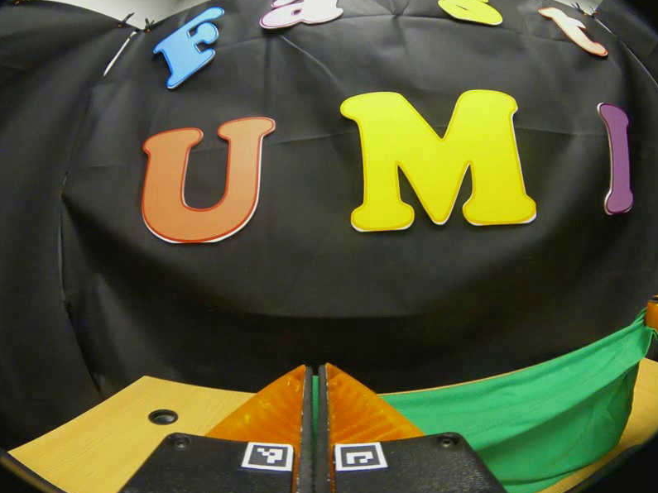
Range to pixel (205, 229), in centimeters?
About 42.3 centimeters.
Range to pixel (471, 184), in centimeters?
About 39.0 centimeters.
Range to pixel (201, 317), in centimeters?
About 42.8 centimeters.
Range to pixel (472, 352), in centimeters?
About 41.2 centimeters.
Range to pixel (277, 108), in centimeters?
About 42.9 centimeters.
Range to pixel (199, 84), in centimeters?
About 43.5 centimeters.
